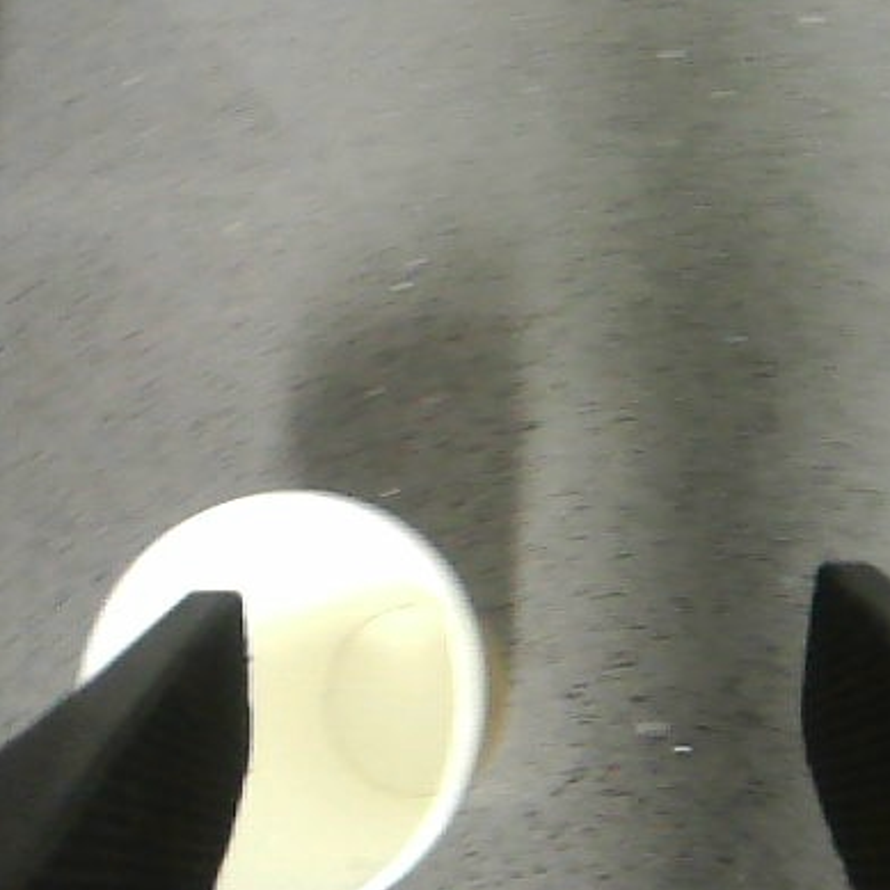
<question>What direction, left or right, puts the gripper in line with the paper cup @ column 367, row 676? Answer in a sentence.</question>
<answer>The side of the gripper that the paper cup @ column 367, row 676 is on is the left.</answer>
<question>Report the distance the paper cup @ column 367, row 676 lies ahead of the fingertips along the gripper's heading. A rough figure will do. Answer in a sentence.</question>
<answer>The fingertips would draw level with the paper cup @ column 367, row 676 after a forward move of 21 cm.</answer>
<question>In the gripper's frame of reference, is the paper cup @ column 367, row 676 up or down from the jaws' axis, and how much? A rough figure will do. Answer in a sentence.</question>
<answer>In the gripper's frame, the vertical correction needed to align with the paper cup @ column 367, row 676 is 16 cm down.</answer>
